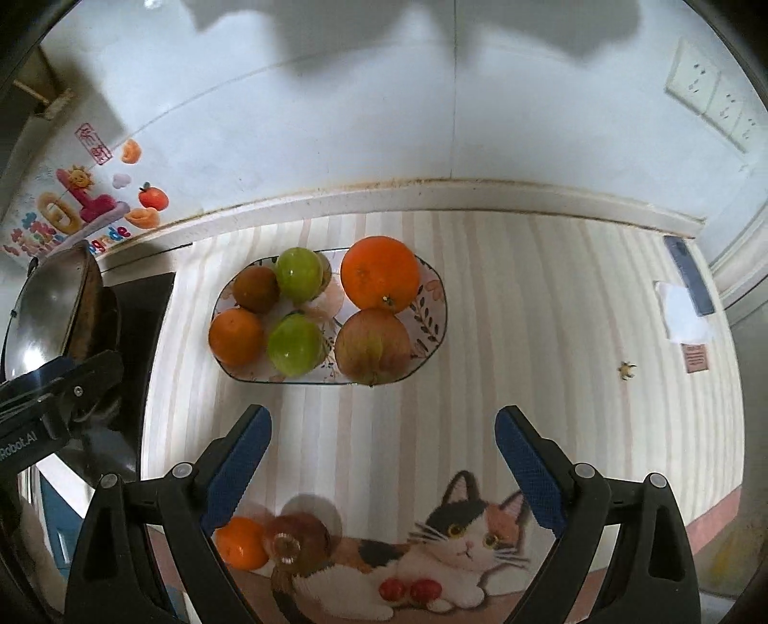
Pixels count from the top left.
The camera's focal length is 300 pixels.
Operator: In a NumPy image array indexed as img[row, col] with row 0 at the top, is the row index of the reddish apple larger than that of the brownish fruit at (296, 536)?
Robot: No
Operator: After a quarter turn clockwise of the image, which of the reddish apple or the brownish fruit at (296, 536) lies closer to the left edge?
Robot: The brownish fruit
